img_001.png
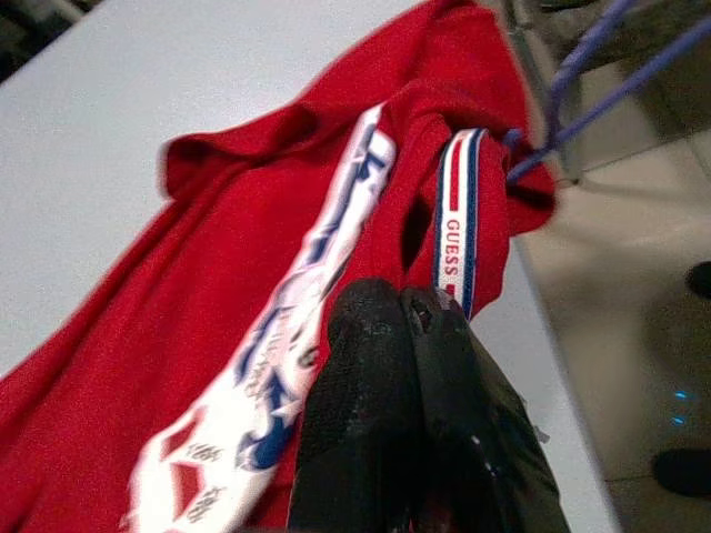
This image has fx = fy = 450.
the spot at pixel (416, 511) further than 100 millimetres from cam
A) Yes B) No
B) No
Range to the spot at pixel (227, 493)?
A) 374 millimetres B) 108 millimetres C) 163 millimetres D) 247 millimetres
C) 163 millimetres
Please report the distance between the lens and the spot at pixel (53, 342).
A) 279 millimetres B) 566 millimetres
A) 279 millimetres
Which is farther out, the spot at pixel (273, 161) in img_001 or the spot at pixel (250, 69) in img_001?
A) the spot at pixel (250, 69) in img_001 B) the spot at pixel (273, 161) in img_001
A) the spot at pixel (250, 69) in img_001
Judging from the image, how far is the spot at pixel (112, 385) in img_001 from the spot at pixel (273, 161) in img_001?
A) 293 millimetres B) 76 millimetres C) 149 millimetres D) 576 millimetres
C) 149 millimetres
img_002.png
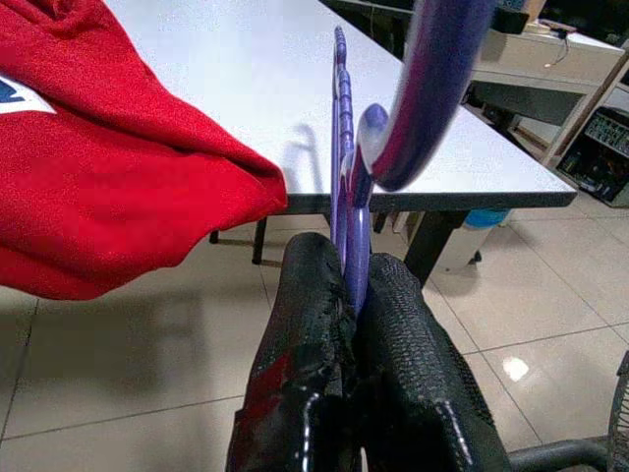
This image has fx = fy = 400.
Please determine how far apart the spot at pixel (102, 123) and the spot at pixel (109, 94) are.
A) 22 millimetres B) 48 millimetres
A) 22 millimetres
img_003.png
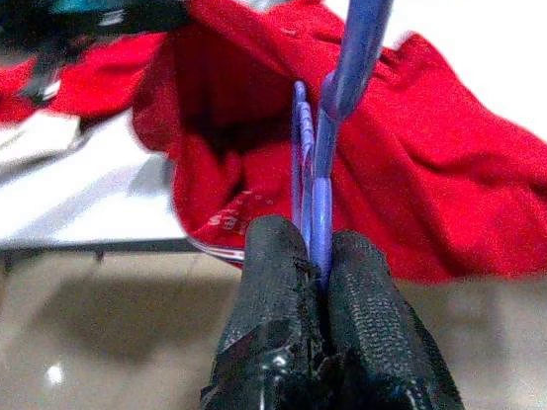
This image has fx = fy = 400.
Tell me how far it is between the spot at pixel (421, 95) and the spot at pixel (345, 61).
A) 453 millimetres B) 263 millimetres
B) 263 millimetres
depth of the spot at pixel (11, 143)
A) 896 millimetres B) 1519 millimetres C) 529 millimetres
C) 529 millimetres
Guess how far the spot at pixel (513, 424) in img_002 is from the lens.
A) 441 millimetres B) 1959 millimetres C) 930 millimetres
C) 930 millimetres
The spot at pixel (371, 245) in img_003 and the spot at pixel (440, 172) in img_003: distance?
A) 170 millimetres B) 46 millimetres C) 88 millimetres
A) 170 millimetres
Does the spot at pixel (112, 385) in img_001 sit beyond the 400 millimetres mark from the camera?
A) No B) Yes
A) No
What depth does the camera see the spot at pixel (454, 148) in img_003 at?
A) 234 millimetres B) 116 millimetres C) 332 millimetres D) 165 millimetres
A) 234 millimetres
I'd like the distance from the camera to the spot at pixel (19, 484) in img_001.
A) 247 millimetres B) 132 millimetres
A) 247 millimetres
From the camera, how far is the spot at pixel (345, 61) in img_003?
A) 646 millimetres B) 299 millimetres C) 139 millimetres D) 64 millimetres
D) 64 millimetres
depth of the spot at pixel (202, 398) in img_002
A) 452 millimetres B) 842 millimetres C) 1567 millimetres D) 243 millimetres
B) 842 millimetres
